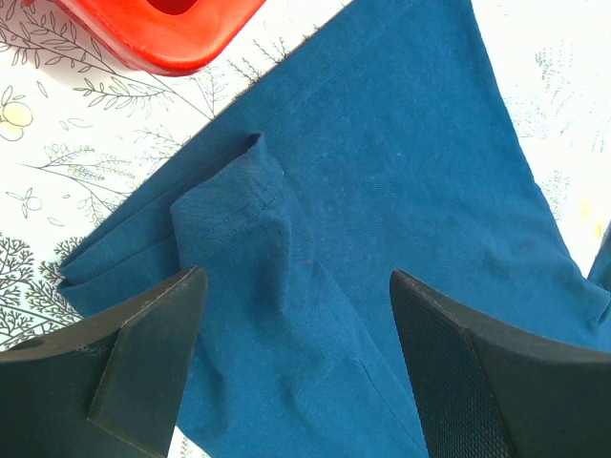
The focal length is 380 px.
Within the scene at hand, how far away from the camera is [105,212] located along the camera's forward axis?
6.66 inches

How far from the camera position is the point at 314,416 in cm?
22.1

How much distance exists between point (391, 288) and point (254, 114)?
0.382ft

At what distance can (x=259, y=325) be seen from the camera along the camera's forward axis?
189 mm

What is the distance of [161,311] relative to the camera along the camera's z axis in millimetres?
106

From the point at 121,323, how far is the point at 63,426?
0.026m

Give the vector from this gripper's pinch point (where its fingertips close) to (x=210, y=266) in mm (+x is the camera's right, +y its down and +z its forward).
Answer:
(-39, -2, 22)

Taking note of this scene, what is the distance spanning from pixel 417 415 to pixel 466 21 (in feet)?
0.951

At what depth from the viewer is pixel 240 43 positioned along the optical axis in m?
0.193

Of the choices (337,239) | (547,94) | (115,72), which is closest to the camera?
(115,72)

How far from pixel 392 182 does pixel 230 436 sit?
0.591 feet

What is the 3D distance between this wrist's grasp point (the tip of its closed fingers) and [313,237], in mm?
76

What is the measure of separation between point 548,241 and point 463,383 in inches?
12.63

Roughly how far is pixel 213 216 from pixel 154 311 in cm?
7.1

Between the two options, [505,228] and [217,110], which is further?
[505,228]

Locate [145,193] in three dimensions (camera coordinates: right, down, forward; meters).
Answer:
(-0.072, -0.019, 0.176)

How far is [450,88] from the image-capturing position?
267mm

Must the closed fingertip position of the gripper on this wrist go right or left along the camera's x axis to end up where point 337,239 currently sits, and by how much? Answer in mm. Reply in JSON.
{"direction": "right", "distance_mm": 26}

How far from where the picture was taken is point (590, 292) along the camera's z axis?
36.5 cm

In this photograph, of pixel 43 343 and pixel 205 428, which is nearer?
pixel 43 343

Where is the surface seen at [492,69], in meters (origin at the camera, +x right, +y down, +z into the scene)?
(0.147, -0.124, 0.280)

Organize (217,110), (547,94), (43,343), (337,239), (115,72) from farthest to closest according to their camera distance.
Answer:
(547,94)
(337,239)
(217,110)
(115,72)
(43,343)

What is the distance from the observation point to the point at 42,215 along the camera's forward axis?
0.158 m

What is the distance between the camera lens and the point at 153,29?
103 millimetres

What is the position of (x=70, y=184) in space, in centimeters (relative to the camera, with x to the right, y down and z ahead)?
(-9.9, -2.1, 16.2)

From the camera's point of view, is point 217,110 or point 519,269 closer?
point 217,110

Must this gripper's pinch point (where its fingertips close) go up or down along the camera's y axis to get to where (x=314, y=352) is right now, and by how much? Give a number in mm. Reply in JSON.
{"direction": "down", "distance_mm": 47}
